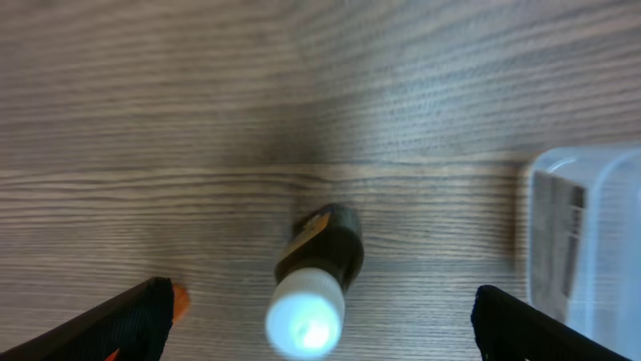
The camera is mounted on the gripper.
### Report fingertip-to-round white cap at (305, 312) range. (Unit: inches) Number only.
1.1

